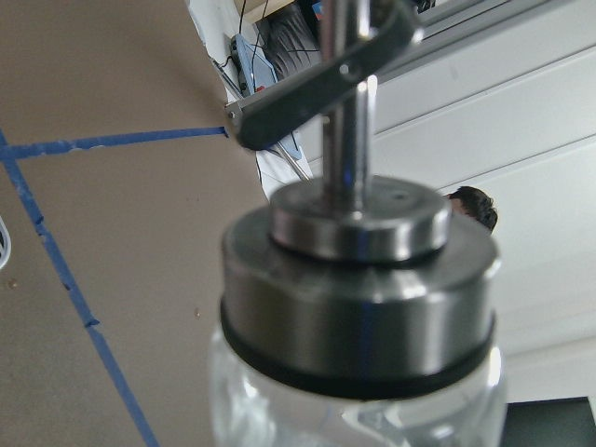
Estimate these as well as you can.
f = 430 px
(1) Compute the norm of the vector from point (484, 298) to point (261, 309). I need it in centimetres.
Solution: 10.5 cm.
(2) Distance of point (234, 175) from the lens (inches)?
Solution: 23.4 in.
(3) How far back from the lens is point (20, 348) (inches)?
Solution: 10.0 in.
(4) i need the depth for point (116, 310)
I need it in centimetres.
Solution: 32.8 cm.
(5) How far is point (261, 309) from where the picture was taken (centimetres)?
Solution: 17.5 cm.
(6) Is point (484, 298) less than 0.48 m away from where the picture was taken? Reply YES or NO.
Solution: YES.
